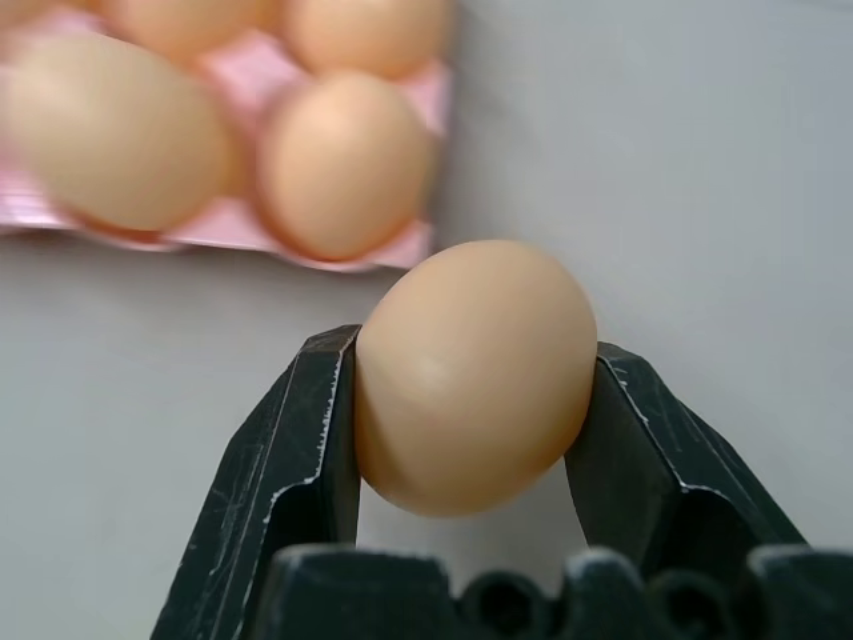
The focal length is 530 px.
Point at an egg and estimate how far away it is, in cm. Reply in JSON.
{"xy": [473, 375], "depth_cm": 7.2}
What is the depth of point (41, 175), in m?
0.12
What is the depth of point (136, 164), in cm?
11.6
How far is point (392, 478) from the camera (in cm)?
7.7
